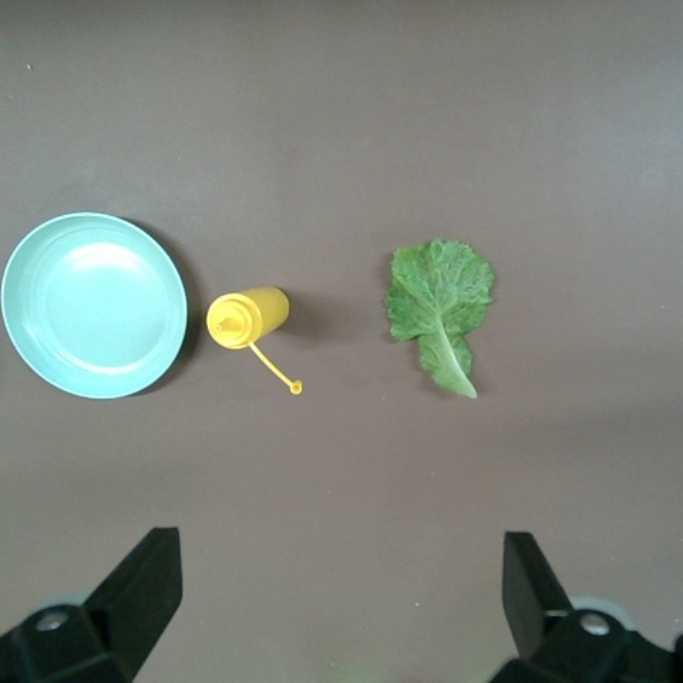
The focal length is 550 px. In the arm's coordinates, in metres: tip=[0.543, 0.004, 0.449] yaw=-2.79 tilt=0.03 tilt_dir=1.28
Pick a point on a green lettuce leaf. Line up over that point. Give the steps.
Green lettuce leaf: pixel (438, 298)
Where the gripper would land: (377, 339)
Gap right in the image ≈ 0.065 m
Gap up in the image ≈ 0.047 m
Image right, in the arm's axes = (cos(yaw), sin(yaw)) = (cos(-2.79), sin(-2.79)) = (-0.939, -0.344)
Image up, in the arm's axes = (-sin(yaw), cos(yaw)) = (0.344, -0.939)
Move = gap right × image right + gap up × image up = 0.065 × (-0.939, -0.344) + 0.047 × (0.344, -0.939) = (-0.045, -0.066) m
Target = tip + move = (0.543, 0.004) + (-0.045, -0.066) = (0.498, -0.062) m
Length of the move = √((-0.045)² + (-0.066)²) = 0.080 m
Lined up already (within 0.02 m)? 0.080 ≥ 0.02, so no
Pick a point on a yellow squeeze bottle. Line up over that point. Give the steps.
Yellow squeeze bottle: pixel (245, 316)
Where the gripper would land: (377, 339)
Gap right in the image ≈ -0.106 m
Gap up in the image ≈ 0.041 m
Image right, in the arm's axes = (cos(yaw), sin(yaw)) = (cos(-2.79), sin(-2.79)) = (-0.939, -0.344)
Image up, in the arm's axes = (-sin(yaw), cos(yaw)) = (0.344, -0.939)
Move = gap right × image right + gap up × image up = -0.106 × (-0.939, -0.344) + 0.041 × (0.344, -0.939) = (0.114, -0.002) m
Target = tip + move = (0.543, 0.004) + (0.114, -0.002) = (0.657, 0.002) m
Length of the move = √(0.114² + (-0.002)²) = 0.114 m
Lined up already (within 0.02 m)? 0.114 ≥ 0.02, so no
